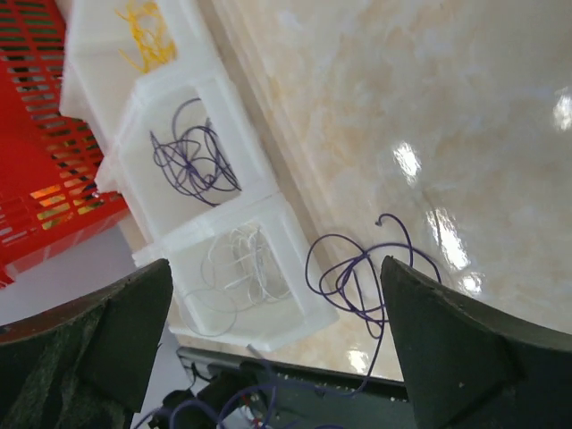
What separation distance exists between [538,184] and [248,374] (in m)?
0.508

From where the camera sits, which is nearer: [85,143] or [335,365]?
[335,365]

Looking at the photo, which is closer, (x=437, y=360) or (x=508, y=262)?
(x=437, y=360)

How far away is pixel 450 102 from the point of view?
0.192 meters

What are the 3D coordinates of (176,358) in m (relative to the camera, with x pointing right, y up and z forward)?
(-0.277, -0.358, 0.882)

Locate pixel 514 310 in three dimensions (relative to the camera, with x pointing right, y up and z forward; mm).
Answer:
(139, -57, 211)

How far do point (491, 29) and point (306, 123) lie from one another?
138 millimetres

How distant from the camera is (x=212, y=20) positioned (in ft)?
1.014

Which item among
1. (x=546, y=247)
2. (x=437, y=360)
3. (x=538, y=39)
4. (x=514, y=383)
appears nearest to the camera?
(x=514, y=383)

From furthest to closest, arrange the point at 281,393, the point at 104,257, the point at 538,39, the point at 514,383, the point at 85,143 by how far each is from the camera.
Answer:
1. the point at 104,257
2. the point at 85,143
3. the point at 281,393
4. the point at 538,39
5. the point at 514,383

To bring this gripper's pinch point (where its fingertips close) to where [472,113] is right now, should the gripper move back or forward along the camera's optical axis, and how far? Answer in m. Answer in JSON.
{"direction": "forward", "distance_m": 0.037}

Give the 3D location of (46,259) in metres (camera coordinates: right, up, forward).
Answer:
(-0.497, -0.087, 0.718)

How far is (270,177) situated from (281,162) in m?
0.033

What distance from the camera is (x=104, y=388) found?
0.090 metres

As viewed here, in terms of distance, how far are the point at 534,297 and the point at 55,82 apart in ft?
2.164

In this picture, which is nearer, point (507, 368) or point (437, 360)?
point (507, 368)

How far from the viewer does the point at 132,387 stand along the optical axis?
10.8cm

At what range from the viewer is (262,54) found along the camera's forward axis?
281 millimetres

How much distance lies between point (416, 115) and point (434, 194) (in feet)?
0.164

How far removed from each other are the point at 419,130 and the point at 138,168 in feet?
1.013

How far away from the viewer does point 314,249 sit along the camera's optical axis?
1.074 feet

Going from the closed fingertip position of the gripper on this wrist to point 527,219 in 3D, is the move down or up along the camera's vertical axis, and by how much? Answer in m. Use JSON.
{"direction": "up", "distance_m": 0.019}

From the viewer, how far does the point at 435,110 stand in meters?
0.200

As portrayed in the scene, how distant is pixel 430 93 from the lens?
198mm

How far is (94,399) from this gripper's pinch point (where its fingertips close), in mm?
81

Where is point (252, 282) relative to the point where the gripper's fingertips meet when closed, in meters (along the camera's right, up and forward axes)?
(-0.037, -0.059, 0.275)

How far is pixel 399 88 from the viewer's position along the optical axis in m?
0.210
